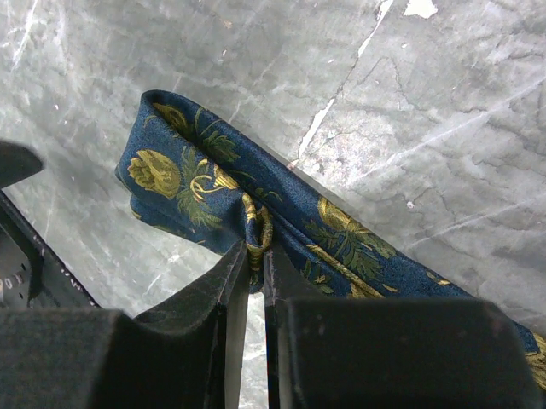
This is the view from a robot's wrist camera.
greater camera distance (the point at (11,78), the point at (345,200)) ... The point at (11,78)
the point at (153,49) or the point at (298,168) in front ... The point at (298,168)
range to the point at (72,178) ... 24 centimeters
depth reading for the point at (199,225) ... 15 centimeters
